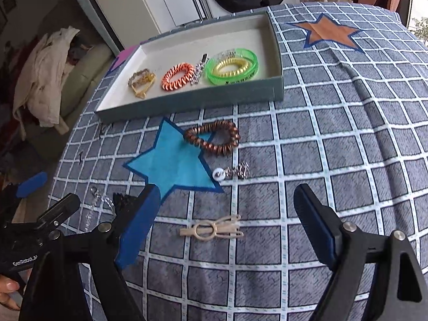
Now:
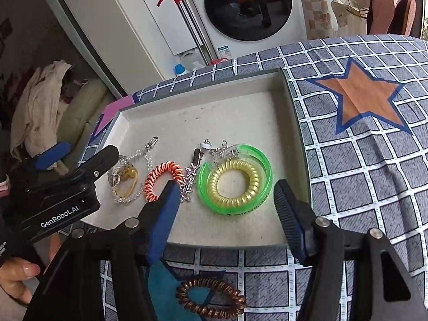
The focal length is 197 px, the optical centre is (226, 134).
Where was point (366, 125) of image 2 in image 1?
[327, 44]
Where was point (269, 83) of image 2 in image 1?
[259, 22]
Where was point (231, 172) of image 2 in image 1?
[230, 65]
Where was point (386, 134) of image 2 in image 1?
[342, 50]
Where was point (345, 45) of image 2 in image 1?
[320, 7]
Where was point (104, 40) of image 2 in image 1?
[114, 7]
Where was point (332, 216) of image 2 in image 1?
[300, 85]
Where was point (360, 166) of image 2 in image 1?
[320, 62]
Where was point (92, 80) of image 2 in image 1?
[97, 46]
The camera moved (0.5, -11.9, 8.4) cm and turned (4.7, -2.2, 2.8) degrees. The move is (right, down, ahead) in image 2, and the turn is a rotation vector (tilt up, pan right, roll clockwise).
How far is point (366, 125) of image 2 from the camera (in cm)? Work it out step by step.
Match in image 1: (327, 44)
Lens distortion: too large to triangulate
Estimated depth ~ 17.9 cm
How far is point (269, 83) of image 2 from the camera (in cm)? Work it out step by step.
Match in image 1: (259, 22)
Lens distortion: too large to triangulate
Estimated depth ~ 25.9 cm
